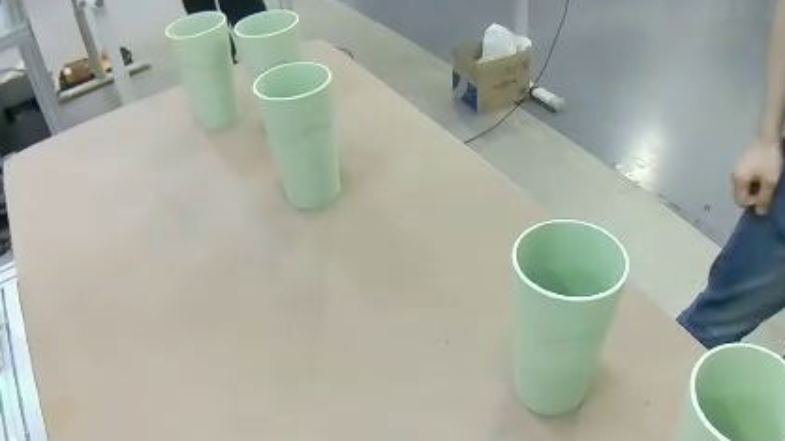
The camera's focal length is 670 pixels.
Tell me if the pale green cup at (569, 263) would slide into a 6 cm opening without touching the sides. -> No
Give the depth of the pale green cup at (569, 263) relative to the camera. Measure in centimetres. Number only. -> 52.5
